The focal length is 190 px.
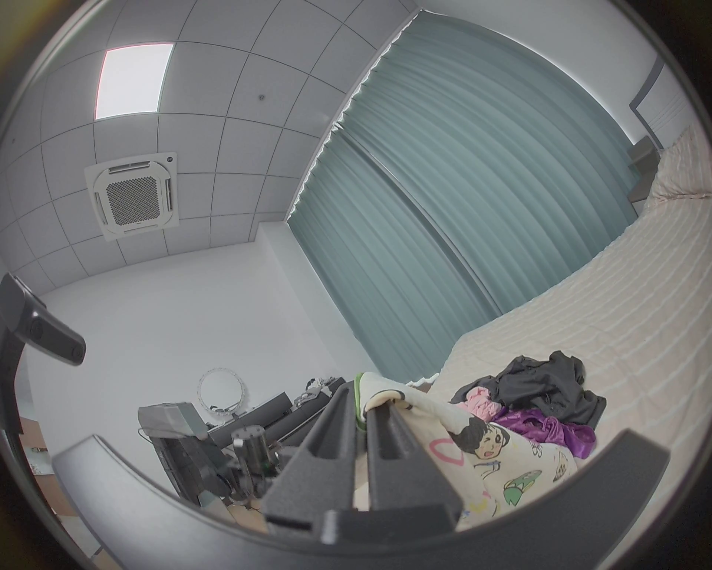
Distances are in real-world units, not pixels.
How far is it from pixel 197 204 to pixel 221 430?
2323 millimetres

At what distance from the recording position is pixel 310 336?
229.4 cm

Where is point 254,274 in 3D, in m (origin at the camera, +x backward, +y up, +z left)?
(-2.555, 0.151, 1.448)

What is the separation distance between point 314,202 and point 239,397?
2.48 m

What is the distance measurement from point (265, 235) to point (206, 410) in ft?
7.53

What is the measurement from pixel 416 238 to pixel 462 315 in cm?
78.3

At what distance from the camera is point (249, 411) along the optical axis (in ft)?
4.84

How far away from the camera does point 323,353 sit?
7.243 ft

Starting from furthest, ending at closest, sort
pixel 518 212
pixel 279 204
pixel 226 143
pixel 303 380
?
1. pixel 279 204
2. pixel 303 380
3. pixel 226 143
4. pixel 518 212

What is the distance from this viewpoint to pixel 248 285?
242.6cm

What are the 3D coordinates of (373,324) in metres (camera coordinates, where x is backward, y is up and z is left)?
(-2.214, -0.452, -0.214)

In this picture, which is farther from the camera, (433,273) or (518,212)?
(433,273)

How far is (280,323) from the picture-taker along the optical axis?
239.9cm

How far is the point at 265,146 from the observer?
5.447ft

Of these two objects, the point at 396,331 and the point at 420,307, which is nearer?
the point at 420,307

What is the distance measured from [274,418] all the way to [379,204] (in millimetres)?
2275

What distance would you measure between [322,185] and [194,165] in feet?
4.80

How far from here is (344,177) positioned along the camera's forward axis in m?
1.96

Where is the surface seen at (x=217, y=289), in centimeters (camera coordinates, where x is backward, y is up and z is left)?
(-216.8, -5.5, 178.5)

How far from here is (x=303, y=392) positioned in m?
2.08

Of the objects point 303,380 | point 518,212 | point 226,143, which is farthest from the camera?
point 303,380

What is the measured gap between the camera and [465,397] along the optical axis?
511 mm

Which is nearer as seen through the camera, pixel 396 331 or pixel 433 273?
pixel 433 273
